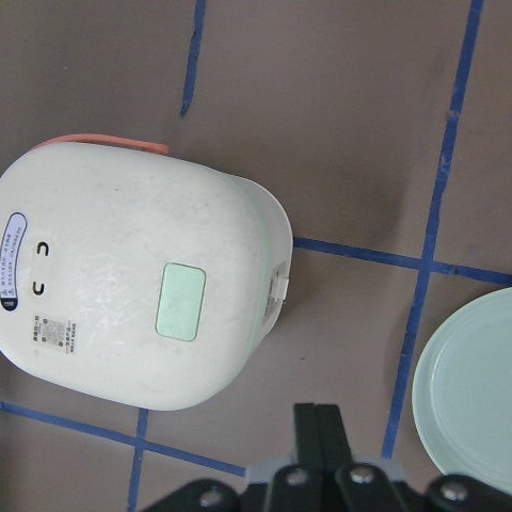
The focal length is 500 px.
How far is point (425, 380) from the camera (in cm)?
43.9
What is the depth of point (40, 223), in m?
0.311
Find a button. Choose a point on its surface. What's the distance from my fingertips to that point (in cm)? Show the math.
Where the fingertips would meet: pixel (314, 434), depth ~ 16.0 cm
Button: pixel (180, 302), depth ~ 29.7 cm
Ahead = object depth - fingertip depth = 29.7 - 16.0 = 13.7 cm
Right of the fingertips ~ -7.0 cm
Down from the fingertips ~ -3.0 cm
Distance = sqrt(ahead**2 + right**2 + down**2) = sqrt(13.7**2 + (-7.0)**2 + (-3.0)**2) = 15.7 cm
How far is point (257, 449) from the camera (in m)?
0.497
